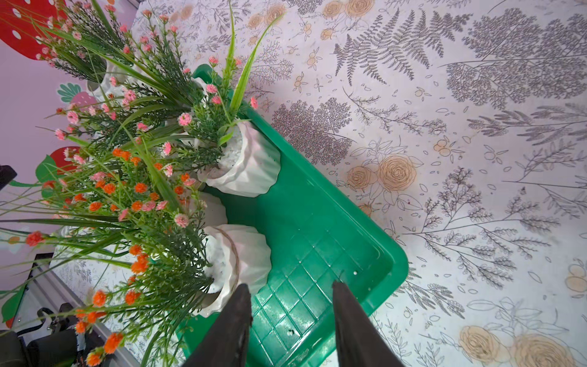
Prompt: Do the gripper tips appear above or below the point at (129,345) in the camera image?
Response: Above.

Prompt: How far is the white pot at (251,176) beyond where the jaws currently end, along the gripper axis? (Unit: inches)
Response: 6.3 in.

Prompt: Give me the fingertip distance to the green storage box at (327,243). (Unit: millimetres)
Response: 166 mm.

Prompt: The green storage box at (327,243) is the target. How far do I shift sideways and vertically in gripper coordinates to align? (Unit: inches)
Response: Right by 1.7 in, then down by 3.6 in.

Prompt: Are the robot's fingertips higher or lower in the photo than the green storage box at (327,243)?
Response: Lower.

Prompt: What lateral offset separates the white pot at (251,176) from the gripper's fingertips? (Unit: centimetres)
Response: Left by 4.8 cm.

